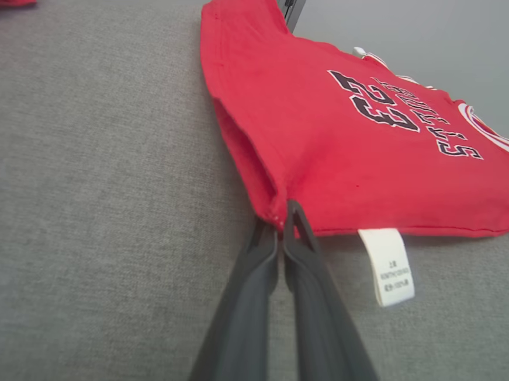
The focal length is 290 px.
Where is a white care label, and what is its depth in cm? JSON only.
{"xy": [392, 283], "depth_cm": 11.5}
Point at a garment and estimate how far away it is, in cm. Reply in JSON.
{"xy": [356, 142], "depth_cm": 19.8}
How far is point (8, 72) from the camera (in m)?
0.153
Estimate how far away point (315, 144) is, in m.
0.169
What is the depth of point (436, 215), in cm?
18.2
